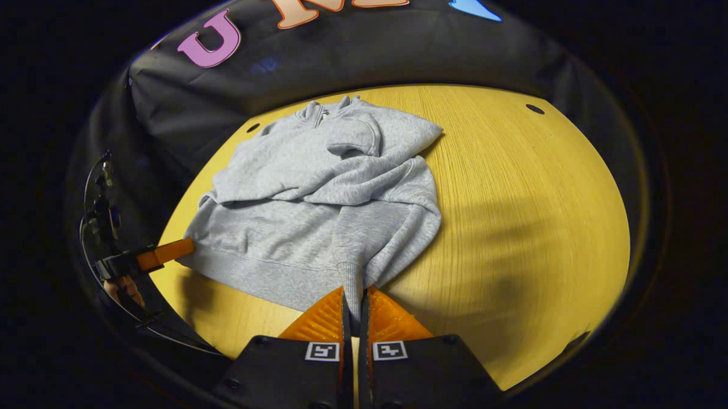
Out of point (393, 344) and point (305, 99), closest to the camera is point (393, 344).
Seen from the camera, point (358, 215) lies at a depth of 7.7 inches.
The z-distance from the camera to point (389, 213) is 7.7 inches.
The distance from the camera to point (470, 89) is 15.5 inches.
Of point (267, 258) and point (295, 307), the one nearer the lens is point (295, 307).
